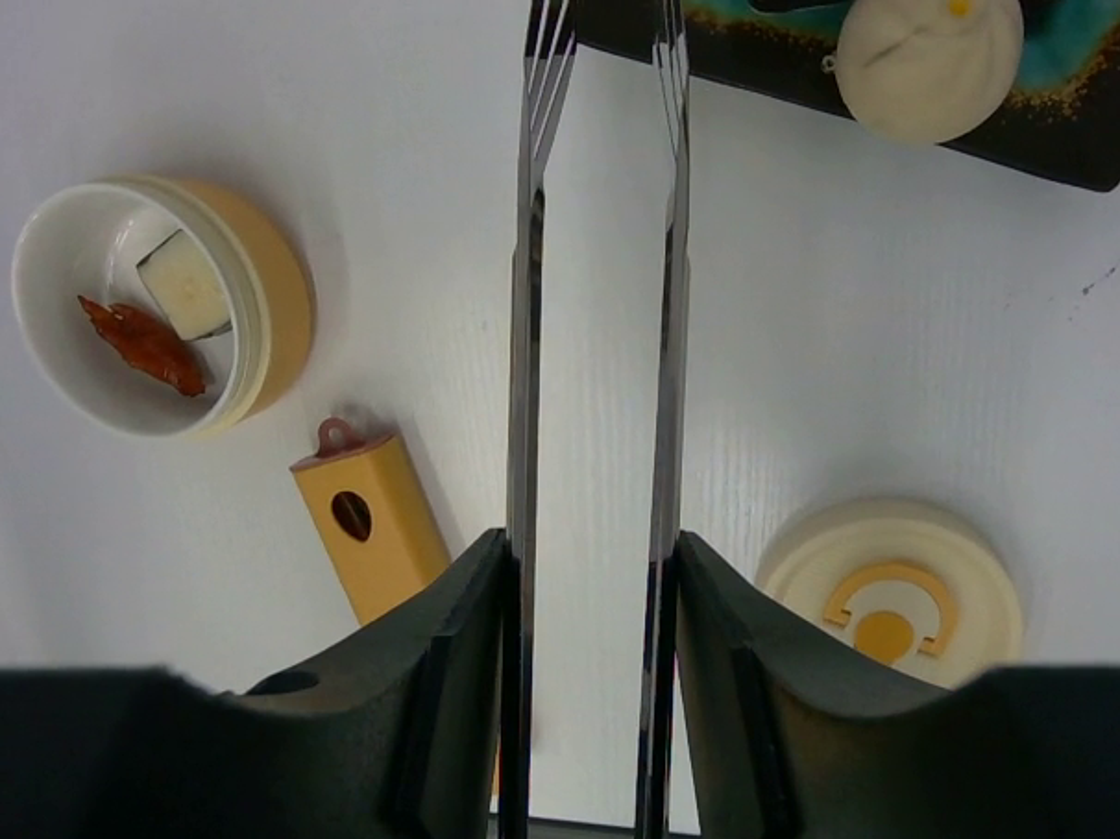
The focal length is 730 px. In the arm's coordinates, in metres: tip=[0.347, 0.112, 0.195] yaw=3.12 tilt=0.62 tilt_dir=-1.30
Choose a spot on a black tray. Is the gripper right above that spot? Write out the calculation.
Black tray: pixel (1102, 60)
Spot straight below the gripper: (678, 381)
Gap right in the image ≈ 0.145 m
Gap up in the image ≈ 0.119 m
Image right, in the arm's axes = (cos(yaw), sin(yaw)) = (cos(3.12), sin(3.12)) = (-1.000, 0.022)
Image up, in the arm's axes = (-sin(yaw), cos(yaw)) = (-0.022, -1.000)
Move = gap right × image right + gap up × image up = 0.145 × (-1.000, 0.022) + 0.119 × (-0.022, -1.000) = (-0.148, -0.116) m
Goal = tip + move = (0.347, 0.112) + (-0.148, -0.116) = (0.199, -0.004) m
Distance to move = √((-0.148)² + (-0.116)²) = 0.188 m
Lined up (within 0.02 m)? 0.188 ≥ 0.02, so no
